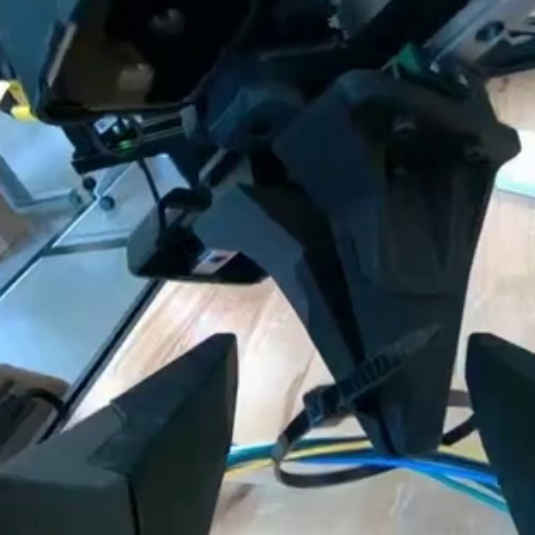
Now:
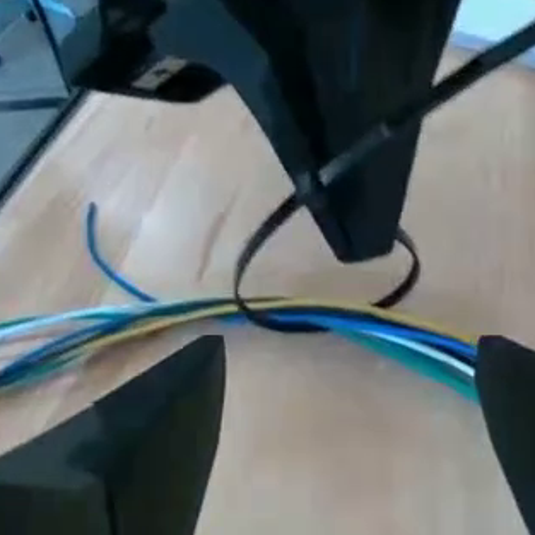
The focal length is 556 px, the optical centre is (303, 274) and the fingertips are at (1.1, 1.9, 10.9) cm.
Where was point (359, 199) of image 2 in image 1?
[396, 396]
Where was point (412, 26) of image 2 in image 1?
[443, 211]
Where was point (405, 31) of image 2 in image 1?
[435, 217]
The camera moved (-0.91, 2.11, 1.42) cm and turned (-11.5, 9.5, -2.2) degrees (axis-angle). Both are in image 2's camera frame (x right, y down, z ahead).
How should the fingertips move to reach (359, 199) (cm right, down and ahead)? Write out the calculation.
Same point in image 1: (396, 396)
Lens distortion: small
Without the rotation = (396, 396) rotated by (11.5, -9.5, 2.2) degrees = (299, 283)
Disparity in y = 283 - 199 = 84 px
Pixels from centre = 283 - 274 = 9 px
Depth = (focal length · move down - pixels from centre · move ahead) / disparity = (556 · 2.11 - 9 · 1.42) / 84 = (1173.16 - 12.78) / 84 = 1160.38 / 84 = 13.8 cm
Right of the camera = (x - centre x) · depth / focal length = (359 - 303) · 13.8 / 556 = 1.4 cm
Down from the camera = (y - centre y) · depth / focal length = (199 - 274) · 13.8 / 556 = -1.9 cm
Offset = (right, down, depth) - fingertips = (1.4, -1.9, 13.8) - (1.1, 1.9, 10.9) = (0.3, -3.8, 2.9) cm
If I closed now, would that point be between the fingertips? no
